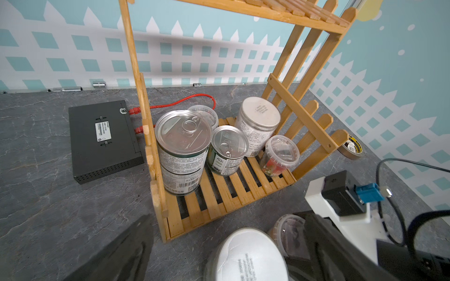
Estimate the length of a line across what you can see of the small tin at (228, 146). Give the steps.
Physical size ≈ 9.4 cm
Opposite edges: (222, 175), (233, 126)
Size in the image = √((233 − 222)² + (175 − 126)²) = 50 px
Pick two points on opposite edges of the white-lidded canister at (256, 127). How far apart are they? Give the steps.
Physical size ≈ 7.6 cm
Opposite edges: (237, 116), (270, 136)
Size in the image = √((270 − 237)² + (136 − 116)²) = 39 px
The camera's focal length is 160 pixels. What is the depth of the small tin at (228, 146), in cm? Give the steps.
Distance from the camera = focal length × physical size ÷ size in the image = 160 × 9.4 ÷ 50 = 30.1 cm
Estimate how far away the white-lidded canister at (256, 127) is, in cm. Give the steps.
Distance from the camera = focal length × physical size ÷ size in the image = 160 × 7.6 ÷ 39 = 31.2 cm
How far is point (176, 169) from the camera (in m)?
0.208
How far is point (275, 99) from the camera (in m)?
0.380
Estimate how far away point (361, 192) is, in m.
0.157
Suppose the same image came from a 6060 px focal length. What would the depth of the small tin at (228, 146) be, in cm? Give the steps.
Distance from the camera = focal length × physical size ÷ size in the image = 6060 × 9.4 ÷ 50 = 1139.3 cm
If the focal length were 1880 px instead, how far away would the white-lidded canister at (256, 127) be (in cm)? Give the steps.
Distance from the camera = focal length × physical size ÷ size in the image = 1880 × 7.6 ÷ 39 = 366.4 cm
